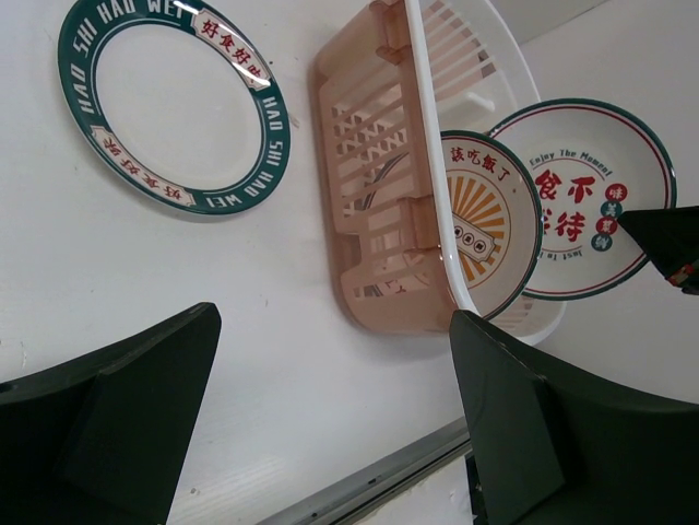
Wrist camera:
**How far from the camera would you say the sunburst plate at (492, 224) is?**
41.1 centimetres.

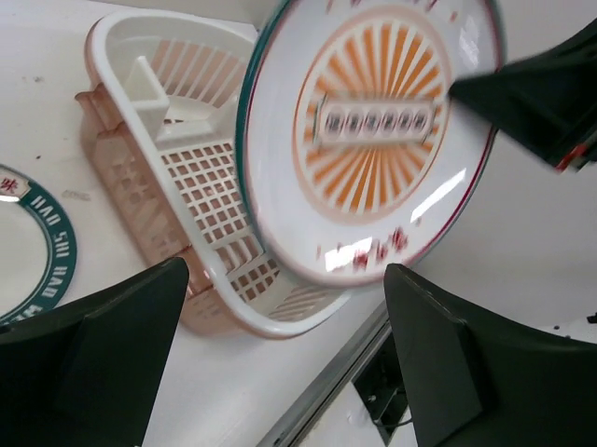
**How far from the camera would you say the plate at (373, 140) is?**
22.2 centimetres.

